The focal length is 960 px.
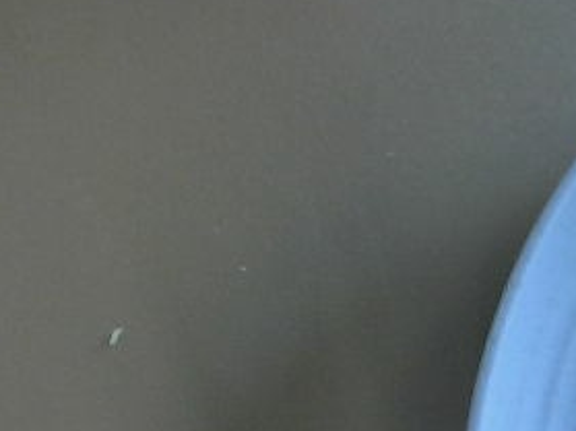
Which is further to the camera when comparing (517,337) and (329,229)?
(329,229)

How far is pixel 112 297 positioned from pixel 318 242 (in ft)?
0.14

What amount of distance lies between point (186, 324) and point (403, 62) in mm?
69

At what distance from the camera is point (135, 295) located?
189mm

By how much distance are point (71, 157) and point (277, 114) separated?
0.04 meters

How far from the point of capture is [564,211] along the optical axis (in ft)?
0.57

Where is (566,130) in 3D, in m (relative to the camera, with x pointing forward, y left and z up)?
(0.199, -0.059, 0.018)

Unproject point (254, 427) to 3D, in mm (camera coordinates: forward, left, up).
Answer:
(187, 6, -41)

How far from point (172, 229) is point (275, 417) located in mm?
42

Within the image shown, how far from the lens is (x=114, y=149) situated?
0.629 ft

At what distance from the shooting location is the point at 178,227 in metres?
0.19

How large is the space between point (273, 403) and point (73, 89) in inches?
2.88

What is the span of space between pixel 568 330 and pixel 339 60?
0.233ft

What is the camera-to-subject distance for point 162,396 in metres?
0.19

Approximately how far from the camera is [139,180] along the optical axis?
0.19 m

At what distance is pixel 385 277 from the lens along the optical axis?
0.19 meters

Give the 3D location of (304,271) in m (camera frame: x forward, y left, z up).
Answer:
(0.192, -0.003, -0.011)

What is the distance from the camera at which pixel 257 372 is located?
0.19 m

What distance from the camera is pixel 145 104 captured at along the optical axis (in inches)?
7.61

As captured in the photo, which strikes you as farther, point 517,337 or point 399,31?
point 399,31
